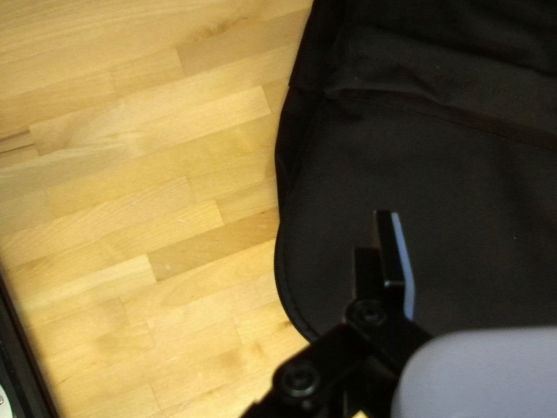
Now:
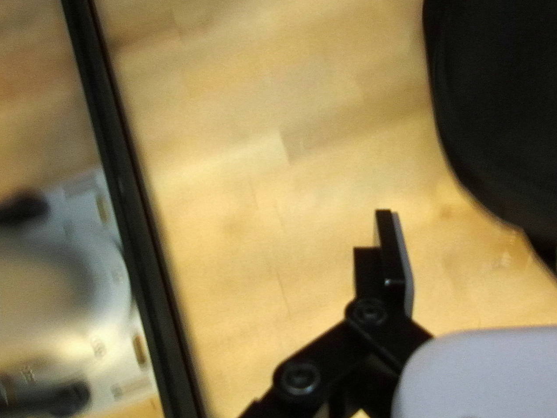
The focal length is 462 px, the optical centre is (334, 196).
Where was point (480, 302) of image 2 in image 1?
hidden
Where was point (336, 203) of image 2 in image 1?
[199, 316]
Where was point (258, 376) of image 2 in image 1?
out of view
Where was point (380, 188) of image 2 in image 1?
[238, 303]
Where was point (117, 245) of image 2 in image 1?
out of view
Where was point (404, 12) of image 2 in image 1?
[260, 142]
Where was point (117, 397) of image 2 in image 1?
out of view
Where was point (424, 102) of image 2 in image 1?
[275, 227]
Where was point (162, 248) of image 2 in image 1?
[37, 363]
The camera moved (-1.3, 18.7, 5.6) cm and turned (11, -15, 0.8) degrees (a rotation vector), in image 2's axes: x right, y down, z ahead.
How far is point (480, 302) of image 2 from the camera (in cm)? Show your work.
Same point in image 1: hidden, so can't triangulate
Estimated depth ≈ 33.0 cm
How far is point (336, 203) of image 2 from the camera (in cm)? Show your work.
Same point in image 1: (199, 316)
Lens distortion: small
Corrected for the turn = (199, 316) rotated by (-11, 15, -0.8) degrees = (321, 411)
Shift in y = 411 - 203 = 208 px
Pixels from centre = 411 - 196 = 215 px
Depth = (focal length * move down - pixels from centre * move ahead) / shift = (462 * 18.7 - 215 * 5.6) / 208 = (8639.4 - 1204) / 208 = 7435.4 / 208 = 35.7 cm
